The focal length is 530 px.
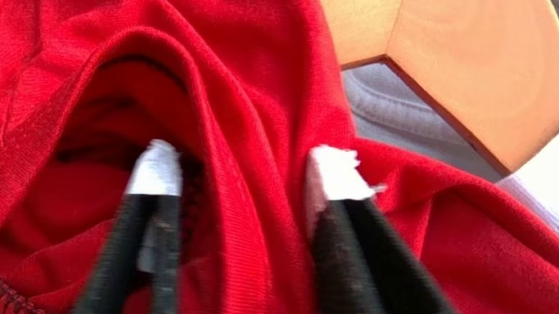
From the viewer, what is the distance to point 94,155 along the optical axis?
0.123 meters

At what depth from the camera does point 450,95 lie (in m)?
0.156

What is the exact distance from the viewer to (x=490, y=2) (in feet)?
0.515

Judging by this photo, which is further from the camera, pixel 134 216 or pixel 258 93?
pixel 258 93

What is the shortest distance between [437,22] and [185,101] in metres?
0.081

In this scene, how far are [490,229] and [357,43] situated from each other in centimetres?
6.3

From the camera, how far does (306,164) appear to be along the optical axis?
118 millimetres

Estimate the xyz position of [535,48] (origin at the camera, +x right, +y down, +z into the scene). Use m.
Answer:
(0.068, -0.029, 0.156)

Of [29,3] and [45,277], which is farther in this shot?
[29,3]

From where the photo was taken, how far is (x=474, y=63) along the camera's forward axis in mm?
156

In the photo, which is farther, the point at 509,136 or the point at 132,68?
the point at 509,136

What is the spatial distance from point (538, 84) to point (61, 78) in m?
0.125

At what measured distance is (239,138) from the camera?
4.31 inches

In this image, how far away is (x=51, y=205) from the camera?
0.117m

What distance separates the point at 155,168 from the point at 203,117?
1.6cm

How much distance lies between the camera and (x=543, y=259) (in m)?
0.150

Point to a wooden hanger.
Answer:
(444,23)

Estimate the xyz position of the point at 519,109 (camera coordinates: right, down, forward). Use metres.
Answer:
(0.064, -0.012, 0.155)
